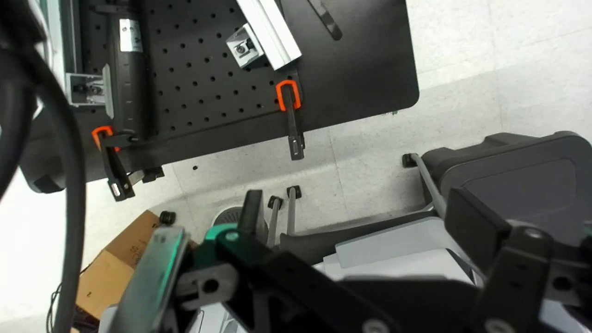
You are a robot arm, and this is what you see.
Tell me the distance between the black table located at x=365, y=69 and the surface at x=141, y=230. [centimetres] Approximately 107.9 centimetres
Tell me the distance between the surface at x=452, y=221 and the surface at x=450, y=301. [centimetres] Approximately 7.7 centimetres
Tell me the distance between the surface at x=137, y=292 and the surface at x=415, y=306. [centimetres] Approximately 7.1 centimetres
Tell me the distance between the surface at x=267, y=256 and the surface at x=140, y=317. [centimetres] Approximately 3.5 centimetres
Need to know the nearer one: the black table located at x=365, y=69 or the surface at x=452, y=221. The surface at x=452, y=221
